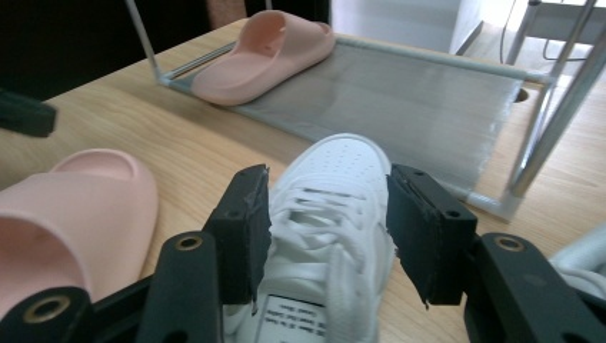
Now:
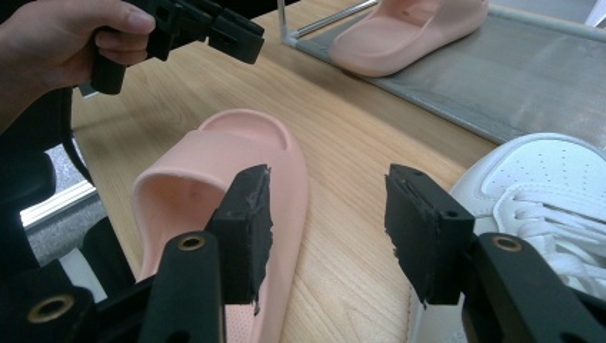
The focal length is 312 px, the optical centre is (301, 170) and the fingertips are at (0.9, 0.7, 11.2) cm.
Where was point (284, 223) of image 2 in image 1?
[120, 245]
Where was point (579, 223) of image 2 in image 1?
[323, 199]
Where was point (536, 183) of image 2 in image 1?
[313, 174]
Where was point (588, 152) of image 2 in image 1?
[363, 145]
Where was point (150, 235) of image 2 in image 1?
out of view
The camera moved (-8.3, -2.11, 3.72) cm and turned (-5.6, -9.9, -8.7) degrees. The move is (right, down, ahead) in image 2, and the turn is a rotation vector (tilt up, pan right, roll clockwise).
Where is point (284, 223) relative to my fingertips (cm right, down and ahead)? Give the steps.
Same point in image 1: (120, 245)
Lens distortion: small
Corrected for the turn = (120, 245) rotated by (5.6, 9.9, 8.7) degrees = (182, 187)
Parallax in x = 182 - 284 = -102 px
Pixels from centre = 182 - 301 = -119 px
Depth = (focal length * move right - pixels from centre * move ahead) / parallax = (312 * (-8.3) - (-119) * 3.72) / (-102) = (-2589.6 - (-442.68)) / (-102) = -2146.92 / (-102) = 21.0 cm
Right of the camera = (x - centre x) * depth / focal length = (284 - 301) * 21.0 / 312 = -1.1 cm
Down from the camera = (y - centre y) * depth / focal length = (223 - 170) * 21.0 / 312 = 3.6 cm
From the fingertips = (right, down, depth) - fingertips = (-1.1, 3.6, 21.0) - (0.9, 0.7, 11.2) = (-2.0, 2.9, 9.8) cm
Would closing now pinch that exact spot? no
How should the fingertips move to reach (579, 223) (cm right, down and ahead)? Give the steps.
Same point in image 1: (323, 199)
Lens distortion: small
Corrected for the turn = (323, 199) rotated by (5.6, 9.9, 8.7) degrees = (376, 176)
Parallax in x = 376 - 579 = -203 px
Pixels from centre = 376 - 301 = 75 px
Depth = (focal length * move right - pixels from centre * move ahead) / parallax = (312 * (-8.3) - 75 * 3.72) / (-203) = (-2589.6 - 279) / (-203) = -2868.6 / (-203) = 14.1 cm
Right of the camera = (x - centre x) * depth / focal length = (579 - 301) * 14.1 / 312 = 12.6 cm
Down from the camera = (y - centre y) * depth / focal length = (223 - 170) * 14.1 / 312 = 2.4 cm
From the fingertips = (right, down, depth) - fingertips = (12.6, 2.4, 14.1) - (0.9, 0.7, 11.2) = (11.7, 1.7, 2.9) cm
Would closing now pinch that exact spot? no
